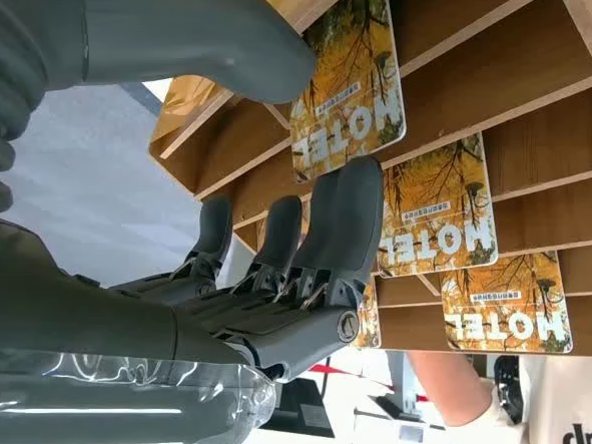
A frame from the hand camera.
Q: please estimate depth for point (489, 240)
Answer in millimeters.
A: 173 millimeters
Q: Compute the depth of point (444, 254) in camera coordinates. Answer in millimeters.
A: 188 millimeters
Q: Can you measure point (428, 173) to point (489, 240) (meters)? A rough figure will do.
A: 0.04 meters
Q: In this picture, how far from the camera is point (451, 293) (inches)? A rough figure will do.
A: 9 inches
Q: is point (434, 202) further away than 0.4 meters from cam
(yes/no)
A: No
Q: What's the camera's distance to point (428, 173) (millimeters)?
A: 198 millimeters
